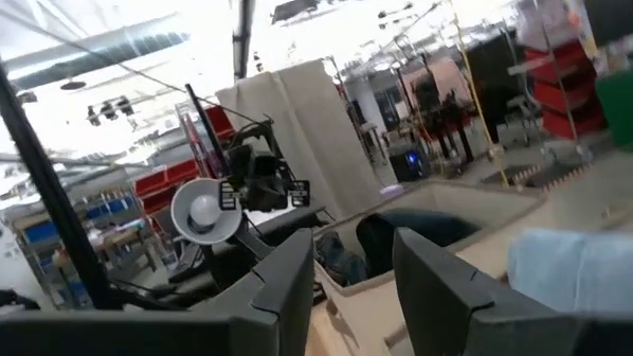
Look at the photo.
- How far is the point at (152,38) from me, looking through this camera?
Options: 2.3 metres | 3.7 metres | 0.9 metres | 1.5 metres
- 3.7 metres
